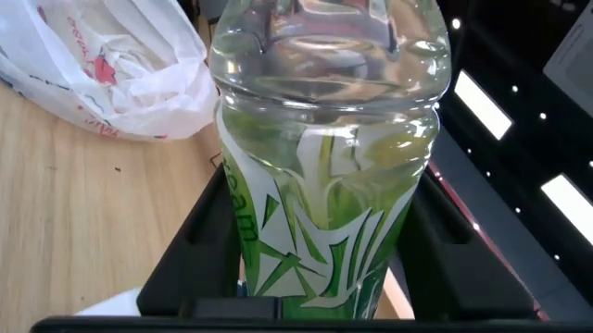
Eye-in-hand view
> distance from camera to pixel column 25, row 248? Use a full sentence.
In camera coordinates, pixel column 25, row 248 has a depth of 17 cm.
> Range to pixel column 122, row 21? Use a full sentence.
The photo places pixel column 122, row 21 at a depth of 41 cm.
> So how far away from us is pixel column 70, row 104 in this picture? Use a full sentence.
In this image, the depth of pixel column 70, row 104 is roughly 23 cm.
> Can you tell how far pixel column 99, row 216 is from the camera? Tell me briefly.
Pixel column 99, row 216 sits 23 cm from the camera.
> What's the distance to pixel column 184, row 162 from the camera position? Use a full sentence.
Pixel column 184, row 162 appears at a camera distance of 42 cm.
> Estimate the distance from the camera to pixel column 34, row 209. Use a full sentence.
From the lens, pixel column 34, row 209 is about 19 cm away.
